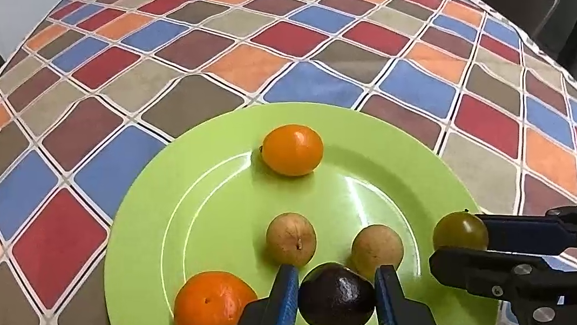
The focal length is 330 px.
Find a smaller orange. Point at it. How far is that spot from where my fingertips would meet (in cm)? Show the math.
Where the fingertips would meet: at (336, 277), depth ≈ 13.1 cm
Smaller orange: at (293, 151), depth ≈ 19.5 cm
Forward = object depth - fingertip depth = 19.5 - 13.1 = 6.4 cm
Right of the fingertips ≈ -2.6 cm
Down from the fingertips ≈ -5.8 cm
Total distance = √(forward² + right² + down²) = √(6.4² + (-2.6)² + (-5.8)²) = 9.0 cm
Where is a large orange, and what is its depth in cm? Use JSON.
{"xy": [212, 299], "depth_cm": 12.6}
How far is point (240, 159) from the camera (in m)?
0.207
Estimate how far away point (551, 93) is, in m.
0.371
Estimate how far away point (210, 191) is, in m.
0.192
